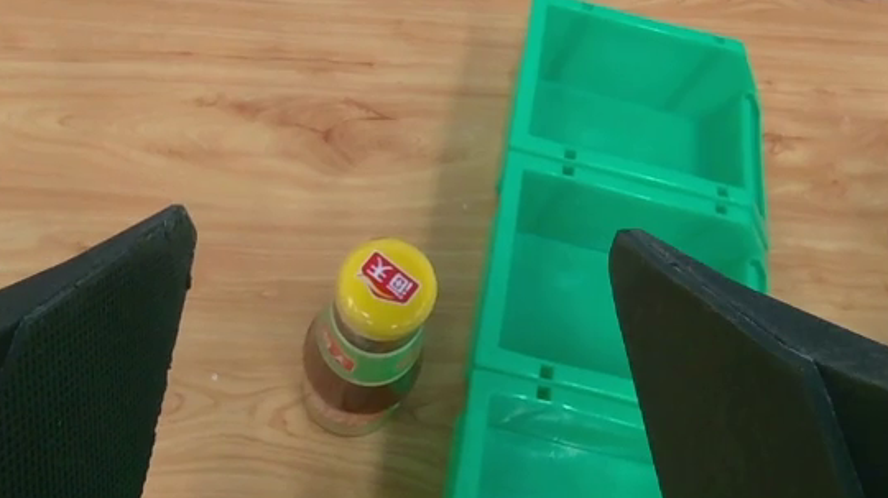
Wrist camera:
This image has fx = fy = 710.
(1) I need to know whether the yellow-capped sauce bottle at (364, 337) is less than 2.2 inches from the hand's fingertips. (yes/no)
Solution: no
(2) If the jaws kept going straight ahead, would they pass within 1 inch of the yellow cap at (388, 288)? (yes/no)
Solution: no
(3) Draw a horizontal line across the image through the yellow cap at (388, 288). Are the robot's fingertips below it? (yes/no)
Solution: no
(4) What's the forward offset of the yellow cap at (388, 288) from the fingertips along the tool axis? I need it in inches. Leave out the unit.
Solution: 1.2
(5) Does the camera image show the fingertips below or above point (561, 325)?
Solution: above
